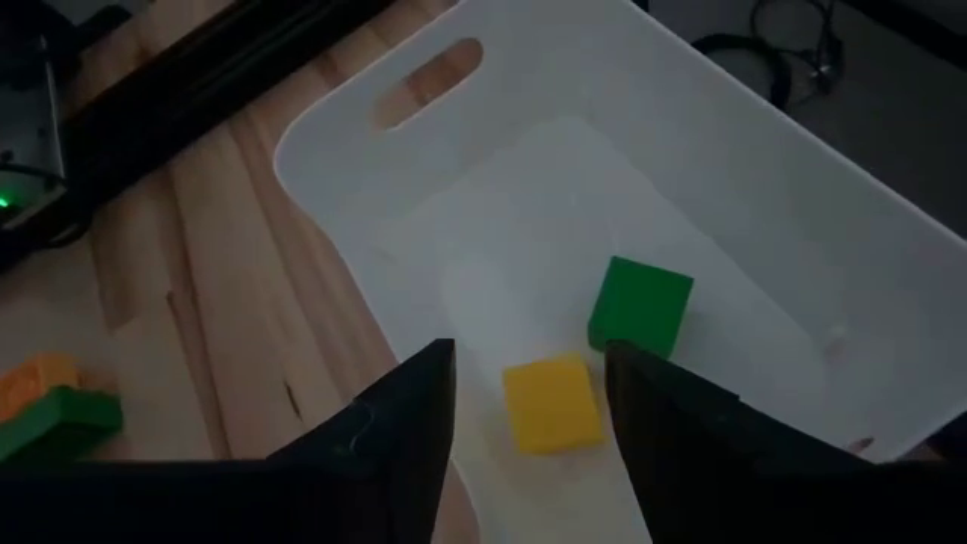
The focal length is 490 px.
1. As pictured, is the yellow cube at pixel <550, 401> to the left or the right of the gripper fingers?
Right
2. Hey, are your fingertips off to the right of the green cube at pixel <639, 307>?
No
